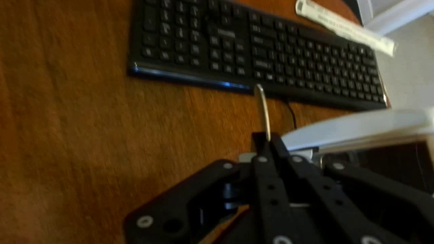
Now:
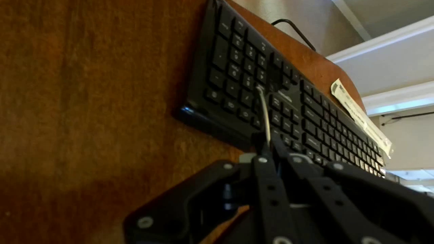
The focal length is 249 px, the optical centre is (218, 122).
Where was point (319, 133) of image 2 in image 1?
[271, 54]
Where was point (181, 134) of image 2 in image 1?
[138, 85]
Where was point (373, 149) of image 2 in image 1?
[359, 53]
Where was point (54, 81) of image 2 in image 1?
[44, 74]
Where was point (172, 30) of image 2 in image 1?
[113, 15]
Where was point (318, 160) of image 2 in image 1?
[270, 77]
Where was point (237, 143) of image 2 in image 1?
[186, 82]
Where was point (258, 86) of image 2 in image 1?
[193, 33]
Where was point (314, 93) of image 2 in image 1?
[263, 20]
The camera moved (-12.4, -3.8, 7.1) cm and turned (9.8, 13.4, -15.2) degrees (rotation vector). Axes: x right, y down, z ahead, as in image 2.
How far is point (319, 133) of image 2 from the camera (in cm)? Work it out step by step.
Match in image 1: (271, 54)
Lens distortion: small
Without the rotation = (271, 54) rotated by (-9.8, -13.4, 15.2) degrees = (221, 107)
Shift in x = 221 − 319 = -98 px
Pixels from centre = 221 − 218 = 3 px
Depth = (focal length × move right − pixels from centre × move ahead) / shift = (249 × (-12.4) − 3 × 7.1) / (-98) = (-3087.6 − 21.3) / (-98) = -3108.9 / (-98) = 31.7 cm
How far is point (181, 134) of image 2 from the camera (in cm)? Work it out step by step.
Match in image 1: (138, 85)
Lens distortion: small
Without the rotation = (138, 85) rotated by (-9.8, -13.4, 15.2) degrees = (79, 96)
Shift in x = 79 − 181 = -102 px
Pixels from centre = 79 − 218 = -139 px
Depth = (focal length × move right − pixels from centre × move ahead) / shift = (249 × (-12.4) − (-139) × 7.1) / (-102) = (-3087.6 − (-986.9)) / (-102) = -2100.7 / (-102) = 20.6 cm
